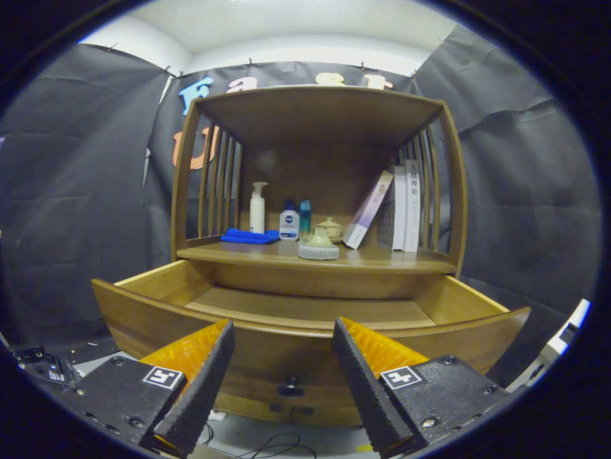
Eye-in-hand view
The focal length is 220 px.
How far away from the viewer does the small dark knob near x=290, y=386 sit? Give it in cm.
15.3 cm
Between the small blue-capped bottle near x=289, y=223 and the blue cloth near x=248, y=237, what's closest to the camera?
The blue cloth
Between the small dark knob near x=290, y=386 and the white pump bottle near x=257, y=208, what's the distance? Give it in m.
0.550 m
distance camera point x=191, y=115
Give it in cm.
36.2 cm
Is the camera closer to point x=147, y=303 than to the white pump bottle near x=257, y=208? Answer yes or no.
Yes
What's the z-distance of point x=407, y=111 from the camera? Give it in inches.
14.7 in
